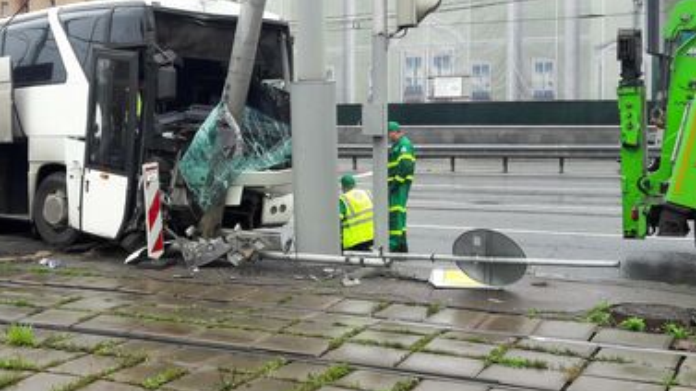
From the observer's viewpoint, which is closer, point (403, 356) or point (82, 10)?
point (403, 356)

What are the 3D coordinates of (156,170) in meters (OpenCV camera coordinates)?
(-2.14, -0.27, 10.65)

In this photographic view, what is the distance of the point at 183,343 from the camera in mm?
7149

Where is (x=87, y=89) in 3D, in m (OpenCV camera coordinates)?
(-3.26, -1.33, 11.86)

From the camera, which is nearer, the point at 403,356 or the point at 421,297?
the point at 403,356

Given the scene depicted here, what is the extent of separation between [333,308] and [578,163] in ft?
82.3

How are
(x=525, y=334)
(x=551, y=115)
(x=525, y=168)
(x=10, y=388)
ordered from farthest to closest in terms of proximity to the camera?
(x=551, y=115), (x=525, y=168), (x=525, y=334), (x=10, y=388)

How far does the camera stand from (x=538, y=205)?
1742 cm

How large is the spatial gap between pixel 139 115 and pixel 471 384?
5999 millimetres

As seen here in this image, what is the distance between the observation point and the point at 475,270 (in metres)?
8.97

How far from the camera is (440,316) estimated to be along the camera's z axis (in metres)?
8.06

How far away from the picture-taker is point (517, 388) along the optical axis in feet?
19.8

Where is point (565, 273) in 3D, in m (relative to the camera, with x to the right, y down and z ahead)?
(2.27, 0.81, 10.37)

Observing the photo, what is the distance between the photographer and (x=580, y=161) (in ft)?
108

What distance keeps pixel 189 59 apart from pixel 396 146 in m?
2.77

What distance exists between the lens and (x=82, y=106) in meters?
11.9

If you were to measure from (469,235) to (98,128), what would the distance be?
481 cm

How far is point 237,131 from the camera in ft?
34.5

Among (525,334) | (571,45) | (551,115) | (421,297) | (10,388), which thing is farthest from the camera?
(571,45)

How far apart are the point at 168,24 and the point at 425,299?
4.96 meters

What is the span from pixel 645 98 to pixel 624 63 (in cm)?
43

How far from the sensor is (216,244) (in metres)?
10.4

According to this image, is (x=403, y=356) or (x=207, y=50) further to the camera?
(x=207, y=50)
